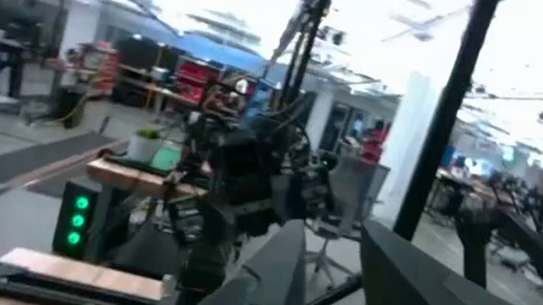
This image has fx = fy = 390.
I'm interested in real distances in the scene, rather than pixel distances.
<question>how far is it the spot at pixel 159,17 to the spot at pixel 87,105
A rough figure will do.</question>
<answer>1.6 m</answer>
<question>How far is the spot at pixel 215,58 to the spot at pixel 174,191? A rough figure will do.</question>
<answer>It's about 4.1 m.</answer>
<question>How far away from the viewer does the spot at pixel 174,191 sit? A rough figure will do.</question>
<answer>Maybe 1.8 m.</answer>
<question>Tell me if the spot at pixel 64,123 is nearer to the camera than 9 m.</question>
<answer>yep</answer>
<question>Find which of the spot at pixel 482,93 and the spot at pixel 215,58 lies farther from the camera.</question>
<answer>The spot at pixel 215,58, it's more distant.</answer>
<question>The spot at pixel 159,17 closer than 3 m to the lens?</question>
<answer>nope</answer>
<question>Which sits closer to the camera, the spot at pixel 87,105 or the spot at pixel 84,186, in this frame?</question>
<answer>The spot at pixel 84,186 sits closer.</answer>
